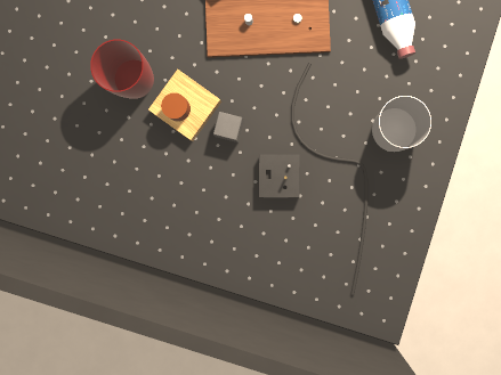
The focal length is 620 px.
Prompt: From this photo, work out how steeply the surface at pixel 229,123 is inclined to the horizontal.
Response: 0°.

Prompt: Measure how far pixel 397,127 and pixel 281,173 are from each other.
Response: 22.5 centimetres.

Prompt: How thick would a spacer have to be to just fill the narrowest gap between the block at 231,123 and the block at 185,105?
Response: 1.4 centimetres.

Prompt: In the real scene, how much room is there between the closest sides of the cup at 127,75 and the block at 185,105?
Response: 2.0 centimetres.

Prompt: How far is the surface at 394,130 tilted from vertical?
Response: 90°.

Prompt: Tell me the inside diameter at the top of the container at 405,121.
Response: 8.2 centimetres.

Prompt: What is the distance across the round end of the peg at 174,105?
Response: 4.4 centimetres.

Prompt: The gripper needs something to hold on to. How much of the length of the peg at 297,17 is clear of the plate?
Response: 0.8 centimetres.

